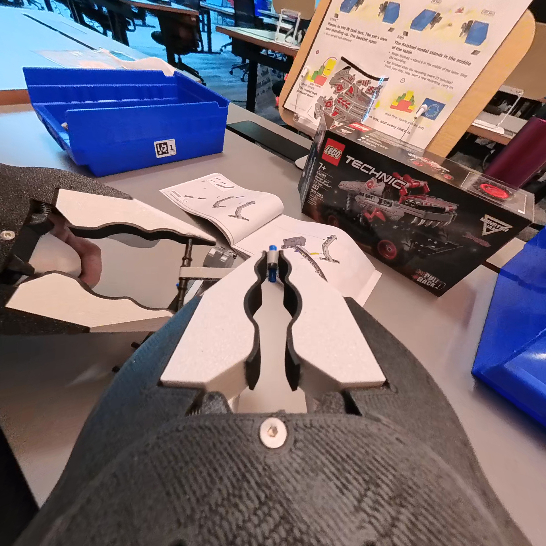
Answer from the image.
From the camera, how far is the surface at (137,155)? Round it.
Around 41 centimeters

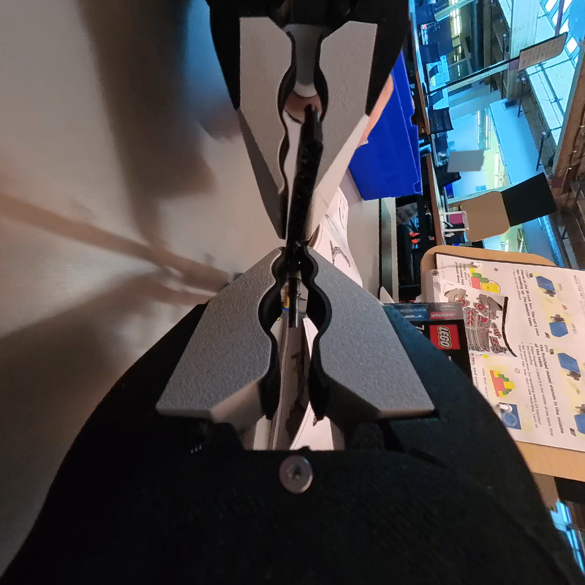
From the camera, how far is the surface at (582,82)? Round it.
Around 425 centimeters

